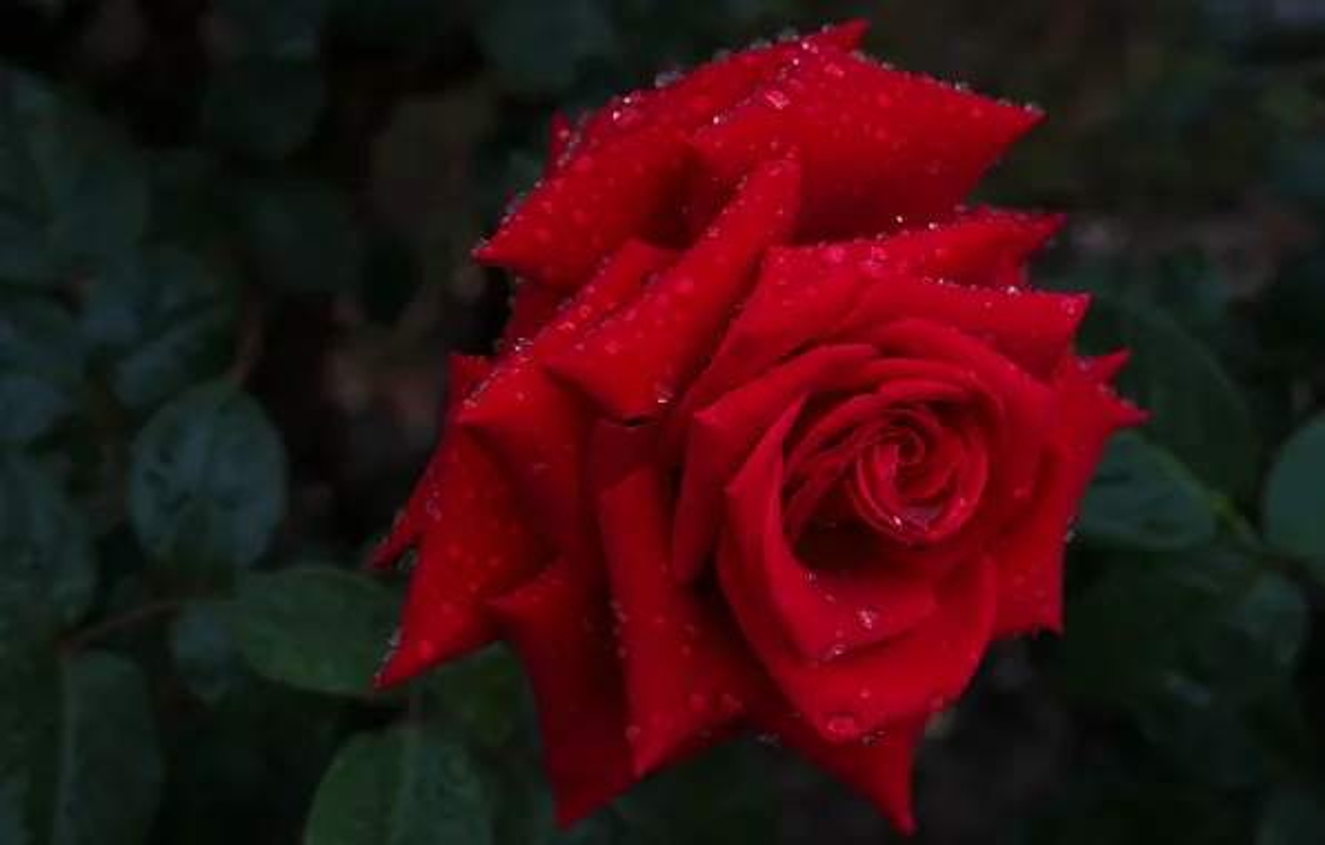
<question>What is the Euclidean distance between the rose petal located at (859, 145) and the inner petal spiral located at (890, 463) (mm)?</question>
<answer>43 mm</answer>
<question>Who's farther from the camera here, the outer rose petal located at (634, 170) or the green leaf located at (1183, 632)?</question>
<answer>The green leaf</answer>
<question>please estimate depth for the inner petal spiral located at (890, 463)
(in mm)</question>
<answer>256 mm</answer>
<question>How long is the outer rose petal located at (634, 170), as best you can tell (mm)?</question>
<answer>56 mm</answer>
<question>How wide must the gripper open to fit around the red rose located at (759, 425) (mm)?</question>
<answer>104 mm</answer>
